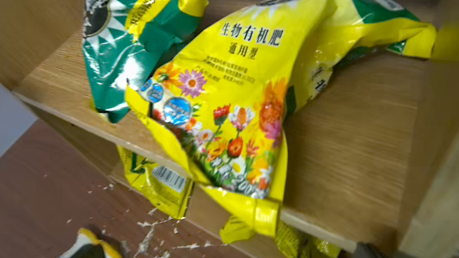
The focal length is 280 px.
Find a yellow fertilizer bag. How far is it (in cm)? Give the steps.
Pixel: (213, 105)
Opposite edges: (187, 172), (395, 2)
Span in the image = √((395 − 187)² + (172 − 2)²) = 269 px
Physical span ≈ 11.5 cm
Distance from the camera = focal length × physical span ÷ span in the image = 280 × 11.5 ÷ 269 = 12.0 cm
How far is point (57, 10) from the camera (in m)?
0.239
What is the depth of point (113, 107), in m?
0.171
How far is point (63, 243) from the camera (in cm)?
33.3
